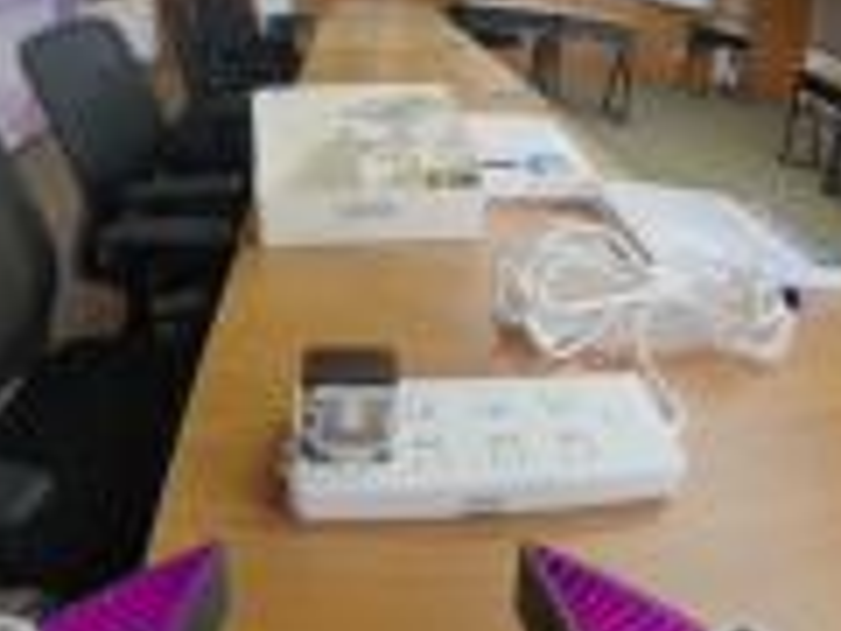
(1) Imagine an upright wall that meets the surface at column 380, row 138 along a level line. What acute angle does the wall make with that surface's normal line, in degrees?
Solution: 26 deg
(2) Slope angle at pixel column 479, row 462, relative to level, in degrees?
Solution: 3 deg
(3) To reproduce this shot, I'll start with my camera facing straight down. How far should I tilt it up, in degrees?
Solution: 57 deg
